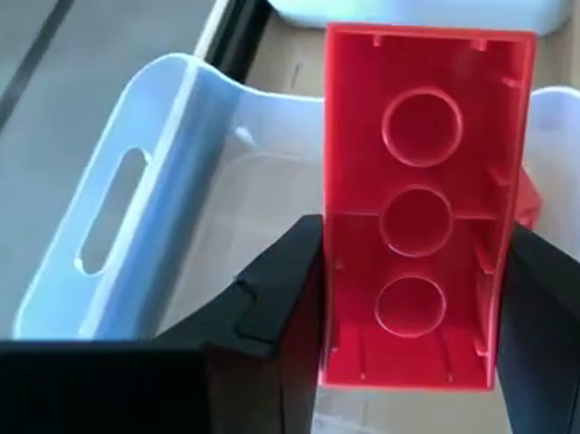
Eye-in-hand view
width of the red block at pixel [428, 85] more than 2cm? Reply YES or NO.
YES
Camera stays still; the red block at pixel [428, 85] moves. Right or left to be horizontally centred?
left
